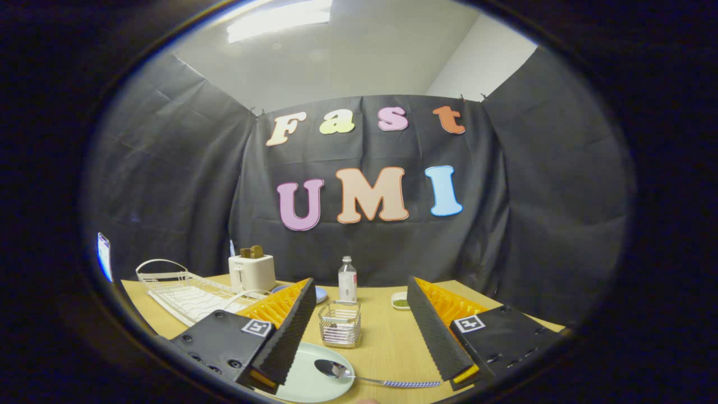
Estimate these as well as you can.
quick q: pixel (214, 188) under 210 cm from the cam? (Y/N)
Y.
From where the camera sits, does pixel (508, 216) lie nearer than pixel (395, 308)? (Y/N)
N.
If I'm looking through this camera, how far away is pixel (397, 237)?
It's roughly 91.4 cm from the lens.
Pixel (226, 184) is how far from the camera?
Somewhere near 94.6 cm.
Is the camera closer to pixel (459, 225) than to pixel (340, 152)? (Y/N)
Y.
